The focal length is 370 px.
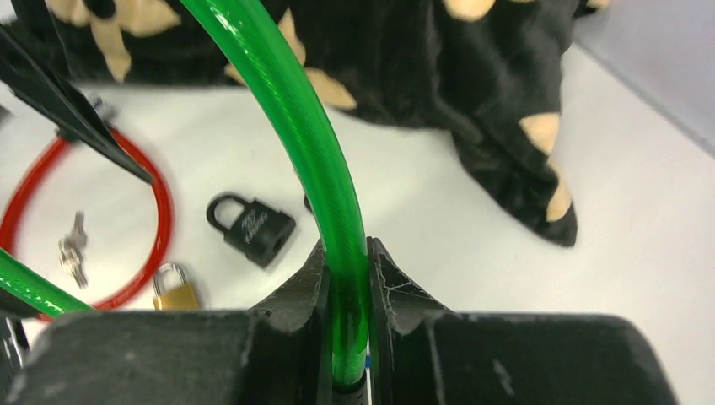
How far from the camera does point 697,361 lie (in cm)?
33.4

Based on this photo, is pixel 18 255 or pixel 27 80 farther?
pixel 18 255

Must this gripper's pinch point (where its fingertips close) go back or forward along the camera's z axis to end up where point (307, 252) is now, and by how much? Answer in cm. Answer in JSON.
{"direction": "forward", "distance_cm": 21.9}

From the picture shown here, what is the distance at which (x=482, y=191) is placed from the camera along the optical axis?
39.6 centimetres

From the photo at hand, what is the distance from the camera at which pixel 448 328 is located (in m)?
0.03

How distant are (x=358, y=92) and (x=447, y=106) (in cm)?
9.8

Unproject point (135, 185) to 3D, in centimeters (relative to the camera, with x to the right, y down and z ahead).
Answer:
(-24.0, -2.0, 39.5)

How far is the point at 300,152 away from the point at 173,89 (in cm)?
43.3

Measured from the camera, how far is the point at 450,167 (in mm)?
408

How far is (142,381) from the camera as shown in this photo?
0.101 feet

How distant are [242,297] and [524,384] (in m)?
0.35

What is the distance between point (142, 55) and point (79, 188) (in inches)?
6.36

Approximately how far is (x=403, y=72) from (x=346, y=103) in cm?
9.3

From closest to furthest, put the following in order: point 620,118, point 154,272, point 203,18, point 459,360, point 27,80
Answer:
point 459,360
point 203,18
point 27,80
point 154,272
point 620,118

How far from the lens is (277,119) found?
8.4 cm

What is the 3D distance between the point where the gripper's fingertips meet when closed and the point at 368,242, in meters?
0.02

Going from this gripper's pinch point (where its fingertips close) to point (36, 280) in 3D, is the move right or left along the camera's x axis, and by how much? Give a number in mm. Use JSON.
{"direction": "left", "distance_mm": 146}

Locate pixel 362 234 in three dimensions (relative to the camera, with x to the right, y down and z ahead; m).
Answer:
(0.002, 0.009, 0.104)

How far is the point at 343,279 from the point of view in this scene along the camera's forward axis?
0.11m

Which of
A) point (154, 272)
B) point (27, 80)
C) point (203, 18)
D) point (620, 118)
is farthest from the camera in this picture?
point (620, 118)

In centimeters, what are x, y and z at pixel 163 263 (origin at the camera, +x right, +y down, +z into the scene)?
(-19.2, 6.0, 36.1)

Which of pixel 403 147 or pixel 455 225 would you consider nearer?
pixel 455 225

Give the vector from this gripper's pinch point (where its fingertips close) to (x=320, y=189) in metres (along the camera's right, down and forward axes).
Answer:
(-0.007, -0.020, -0.057)

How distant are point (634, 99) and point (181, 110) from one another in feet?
1.82

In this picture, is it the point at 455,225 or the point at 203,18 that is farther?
the point at 455,225

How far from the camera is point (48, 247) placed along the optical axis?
1.205ft

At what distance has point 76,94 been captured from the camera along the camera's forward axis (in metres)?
0.22
